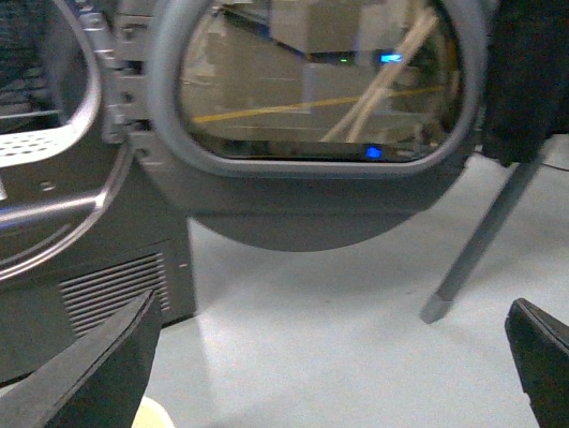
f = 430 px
Which is closest to the camera between the spot at (x=133, y=109) and the spot at (x=332, y=335)? Answer: The spot at (x=133, y=109).
depth from camera for the spot at (x=45, y=206)
(in millimetres) Say it as you would aloud. Answer: Six hundred fourteen millimetres.
How far away does the grey dryer at pixel (x=12, y=180) sit from the point where this was shot in millimetres? Say it as you would aloud. Answer: Five hundred eighty-three millimetres.
